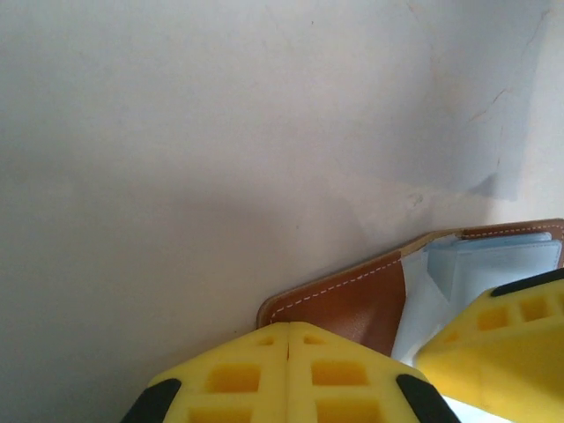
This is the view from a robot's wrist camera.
1. i need the depth for the point at (215, 199)
Measure in meters.
about 0.074 metres
2. how far away is the point at (367, 203) from the camera in this shot
Measure in meters.
about 0.110 metres
3. Which is farther out, the point at (346, 208) or the point at (466, 141)?
the point at (466, 141)
4. does the point at (172, 141) exceed 0.14 metres in distance from the camera
Reply YES or NO.
NO
5. How far is the point at (138, 118) from the point at (346, 208) in meters?
about 0.064 metres
